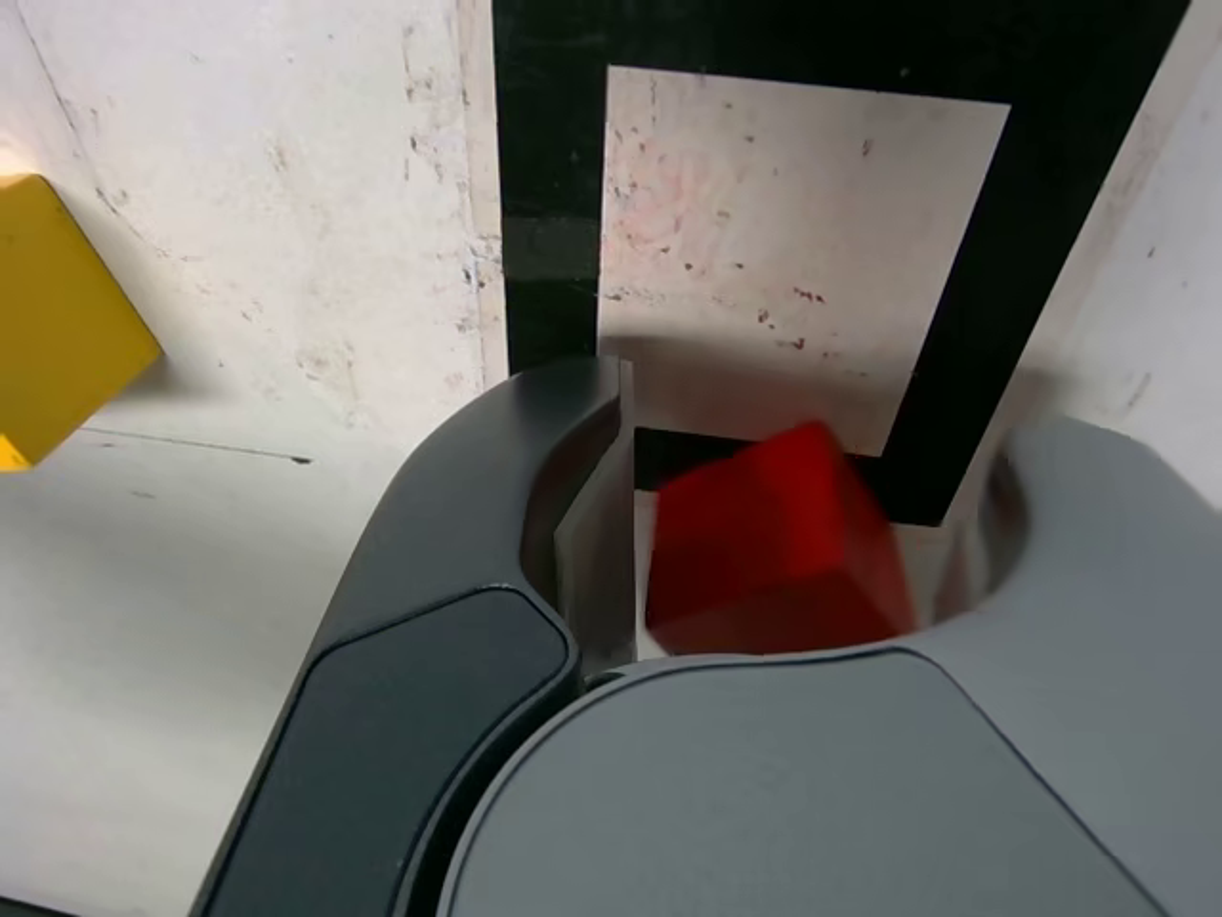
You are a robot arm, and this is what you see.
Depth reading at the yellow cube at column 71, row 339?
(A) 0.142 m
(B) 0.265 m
(A)
